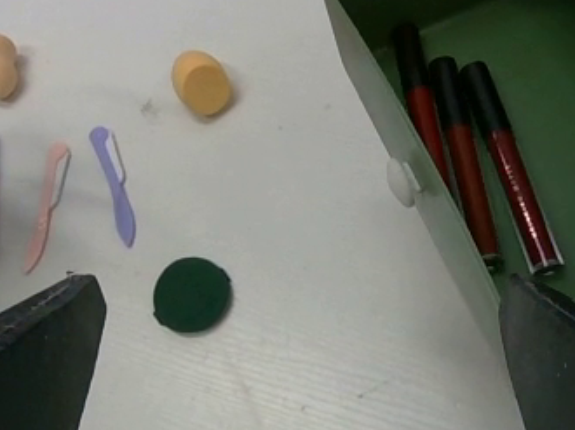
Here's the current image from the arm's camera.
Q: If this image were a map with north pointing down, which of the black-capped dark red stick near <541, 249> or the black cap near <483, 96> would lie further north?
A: The black-capped dark red stick.
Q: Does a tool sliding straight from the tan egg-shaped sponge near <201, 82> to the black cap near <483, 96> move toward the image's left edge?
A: No.
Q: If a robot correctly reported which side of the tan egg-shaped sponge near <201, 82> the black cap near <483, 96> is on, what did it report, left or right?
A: Right.
